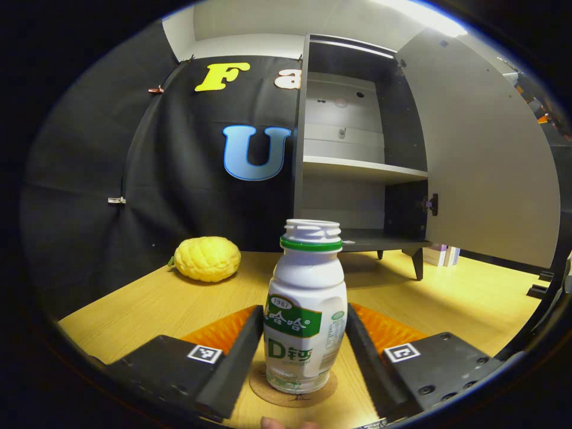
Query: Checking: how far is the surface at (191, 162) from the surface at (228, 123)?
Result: About 17.2cm.
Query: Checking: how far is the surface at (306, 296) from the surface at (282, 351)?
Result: About 4.4cm.
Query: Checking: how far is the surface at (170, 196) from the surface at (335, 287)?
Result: About 57.0cm.
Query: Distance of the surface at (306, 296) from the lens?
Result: Looks like 7.3cm.
